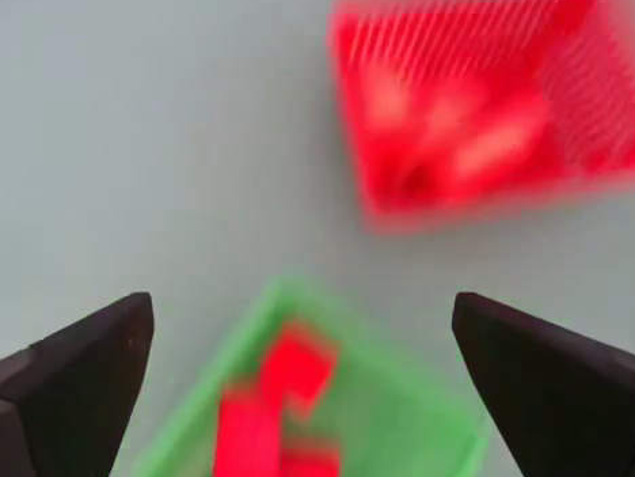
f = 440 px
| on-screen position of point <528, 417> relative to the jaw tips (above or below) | below |
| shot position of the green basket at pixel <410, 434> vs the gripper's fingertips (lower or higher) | lower |
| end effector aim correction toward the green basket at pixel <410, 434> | right 6.7 centimetres / down 11.9 centimetres |
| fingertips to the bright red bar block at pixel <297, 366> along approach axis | 7.6 centimetres |
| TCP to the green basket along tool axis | 8.5 centimetres |
